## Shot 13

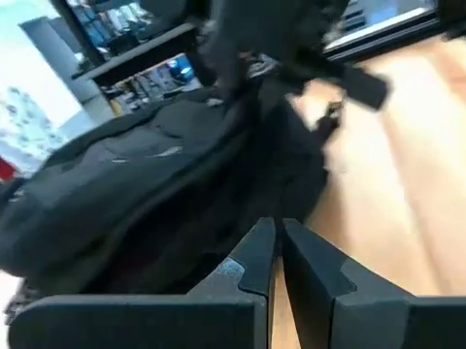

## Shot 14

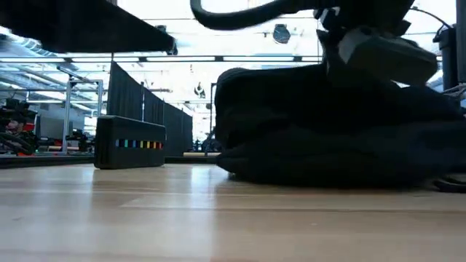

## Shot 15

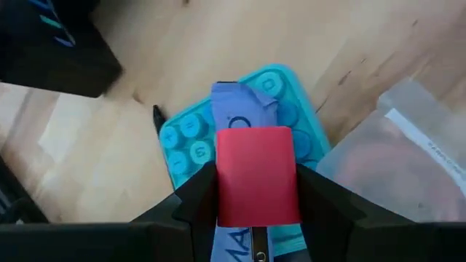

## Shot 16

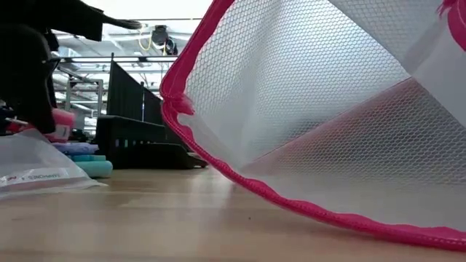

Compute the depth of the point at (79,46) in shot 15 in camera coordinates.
7.5 inches
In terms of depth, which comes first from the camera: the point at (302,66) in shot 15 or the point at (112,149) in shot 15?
the point at (302,66) in shot 15
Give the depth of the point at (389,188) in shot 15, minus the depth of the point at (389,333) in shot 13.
4.0 inches
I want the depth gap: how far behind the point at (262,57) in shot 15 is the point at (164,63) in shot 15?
1.3 inches
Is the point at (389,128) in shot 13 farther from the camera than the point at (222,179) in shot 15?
yes
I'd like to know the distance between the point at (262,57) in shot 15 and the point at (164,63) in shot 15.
3.5 inches
